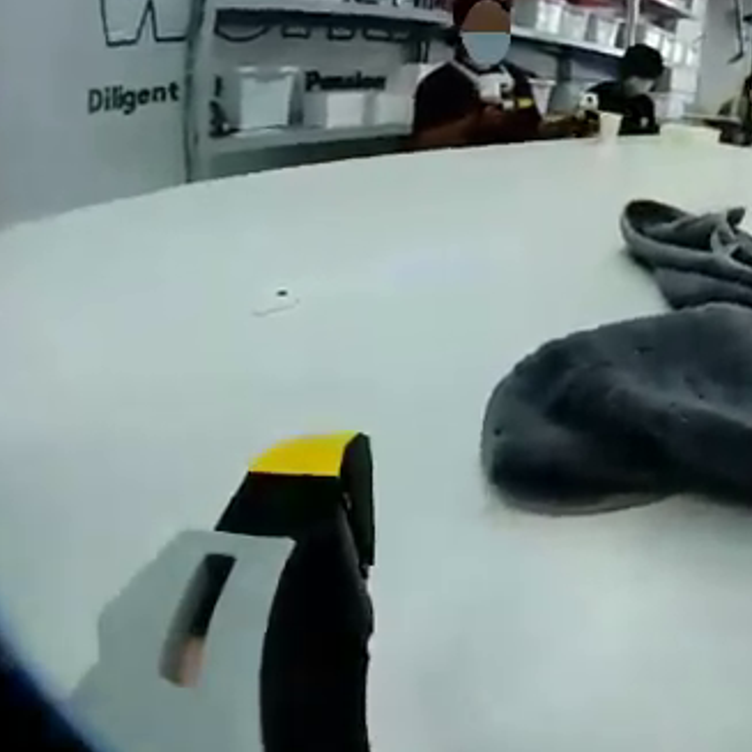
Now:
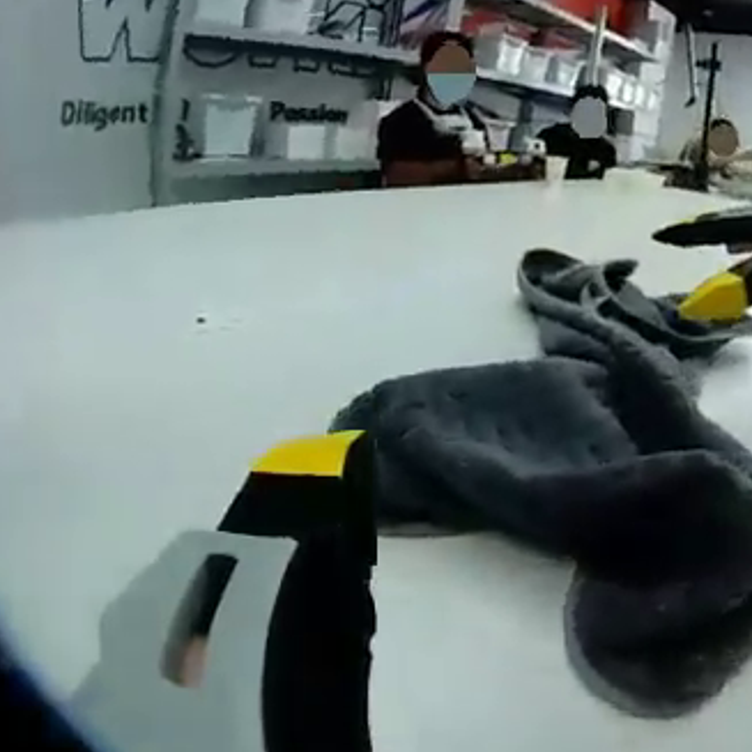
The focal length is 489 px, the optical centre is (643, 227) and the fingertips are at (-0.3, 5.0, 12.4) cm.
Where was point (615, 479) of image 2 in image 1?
out of view
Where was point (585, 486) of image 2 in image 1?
out of view
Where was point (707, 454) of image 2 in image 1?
out of view
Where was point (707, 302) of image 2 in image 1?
out of view
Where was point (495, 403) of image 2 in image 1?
[680, 355]
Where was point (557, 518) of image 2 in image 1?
out of view
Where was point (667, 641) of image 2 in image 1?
out of view
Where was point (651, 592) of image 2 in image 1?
out of view
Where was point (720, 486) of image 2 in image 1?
out of view
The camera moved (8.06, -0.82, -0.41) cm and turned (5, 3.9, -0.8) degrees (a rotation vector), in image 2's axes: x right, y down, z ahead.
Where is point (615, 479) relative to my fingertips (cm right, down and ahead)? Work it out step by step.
Same point in image 1: out of view, so can't triangulate
Depth by eye ≈ 17.8 cm
Right of the camera ≈ -1.1 cm
Down from the camera ≈ 10.1 cm
From the fingertips = (right, down, depth) − fingertips = (-1.1, 10.1, 17.8) − (-0.3, 5.0, 12.4) = (-0.8, 5.1, 5.4) cm
Is that point where the fingertips would close? no
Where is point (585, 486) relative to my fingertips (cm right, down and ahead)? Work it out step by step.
Same point in image 1: out of view, so can't triangulate
Depth by eye ≈ 17.7 cm
Right of the camera ≈ -2.3 cm
Down from the camera ≈ 10.5 cm
From the fingertips = (right, down, depth) − fingertips = (-2.3, 10.5, 17.7) − (-0.3, 5.0, 12.4) = (-2.0, 5.5, 5.3) cm
Is that point where the fingertips would close? no
